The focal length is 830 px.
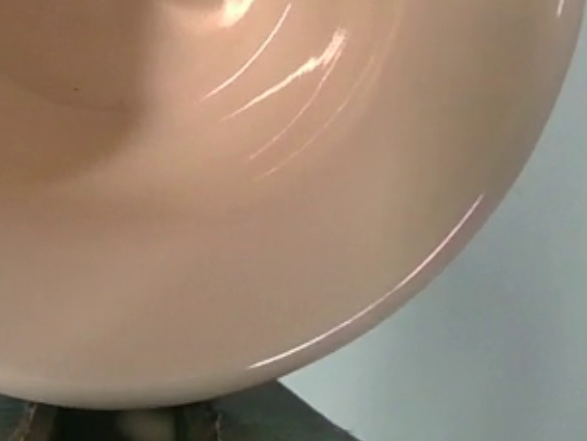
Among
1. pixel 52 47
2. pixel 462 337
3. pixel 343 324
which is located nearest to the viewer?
pixel 343 324

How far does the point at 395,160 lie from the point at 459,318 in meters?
0.339

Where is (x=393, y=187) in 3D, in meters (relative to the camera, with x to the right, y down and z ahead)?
(0.011, -0.004, 0.100)

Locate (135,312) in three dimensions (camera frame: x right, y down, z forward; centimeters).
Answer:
(-1.9, 1.1, 9.6)

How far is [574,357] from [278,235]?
328mm

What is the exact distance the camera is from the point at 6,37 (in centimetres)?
12.4

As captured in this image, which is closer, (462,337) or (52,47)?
(52,47)

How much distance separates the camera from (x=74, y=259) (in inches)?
4.07

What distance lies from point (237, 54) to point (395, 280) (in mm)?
54

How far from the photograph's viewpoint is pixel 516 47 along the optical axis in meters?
0.092

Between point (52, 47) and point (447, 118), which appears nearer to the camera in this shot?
point (447, 118)

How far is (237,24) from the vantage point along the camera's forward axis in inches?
5.13

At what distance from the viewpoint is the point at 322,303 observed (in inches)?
3.65

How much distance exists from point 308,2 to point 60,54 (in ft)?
0.129

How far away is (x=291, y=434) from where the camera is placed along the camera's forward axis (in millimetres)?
82

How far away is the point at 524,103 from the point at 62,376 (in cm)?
5.6

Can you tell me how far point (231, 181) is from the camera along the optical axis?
117 millimetres

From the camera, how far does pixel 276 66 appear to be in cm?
12.7

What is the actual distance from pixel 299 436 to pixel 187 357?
0.016 meters

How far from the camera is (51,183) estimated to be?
0.116 meters

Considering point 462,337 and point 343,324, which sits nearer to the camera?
point 343,324

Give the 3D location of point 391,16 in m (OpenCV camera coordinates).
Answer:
(0.012, -0.027, 0.112)

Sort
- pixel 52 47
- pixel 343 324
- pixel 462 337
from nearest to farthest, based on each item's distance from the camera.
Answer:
pixel 343 324, pixel 52 47, pixel 462 337
